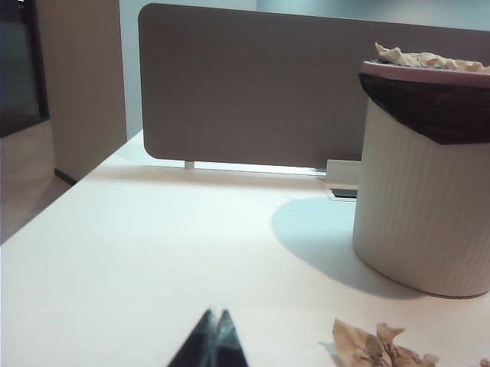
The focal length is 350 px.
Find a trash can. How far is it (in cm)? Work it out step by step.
Pixel: (423, 221)
Opposite edges: (421, 69), (421, 290)
Span in the image = 290 − 69 = 221 px
Physical span ≈ 26.2 cm
Depth = focal length × physical span ÷ span in the image = 350 × 26.2 ÷ 221 = 41.5 cm
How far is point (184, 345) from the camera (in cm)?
32.8
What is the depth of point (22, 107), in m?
3.974
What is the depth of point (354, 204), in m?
0.687
